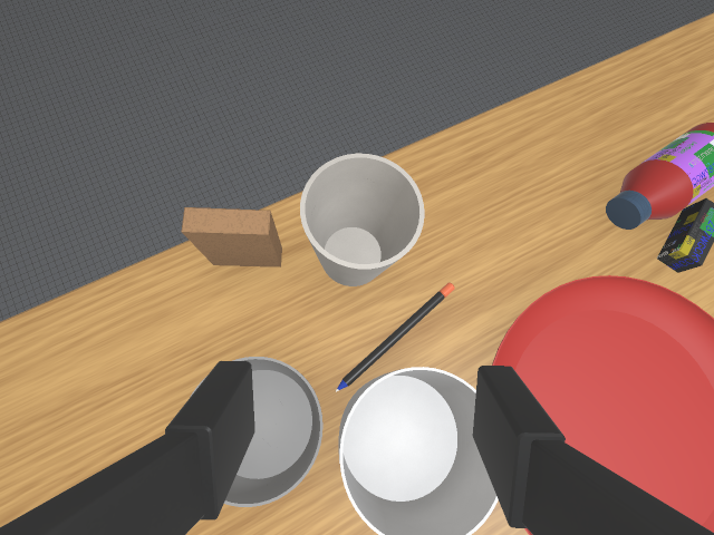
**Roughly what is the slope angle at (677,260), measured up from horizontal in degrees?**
Approximately 90°

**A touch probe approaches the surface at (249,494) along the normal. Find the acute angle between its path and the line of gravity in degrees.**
Approximately 83°

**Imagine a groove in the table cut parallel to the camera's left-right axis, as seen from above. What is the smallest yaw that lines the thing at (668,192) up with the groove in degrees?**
Approximately 34°

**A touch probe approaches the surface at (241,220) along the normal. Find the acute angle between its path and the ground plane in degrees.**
Approximately 90°

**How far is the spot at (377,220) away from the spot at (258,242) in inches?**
Approximately 4 inches

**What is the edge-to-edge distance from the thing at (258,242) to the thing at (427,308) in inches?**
Approximately 4 inches

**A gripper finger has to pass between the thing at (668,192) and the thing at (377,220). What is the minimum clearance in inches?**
Approximately 7 inches

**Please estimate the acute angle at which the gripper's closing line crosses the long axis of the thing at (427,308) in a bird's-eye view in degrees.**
Approximately 42°

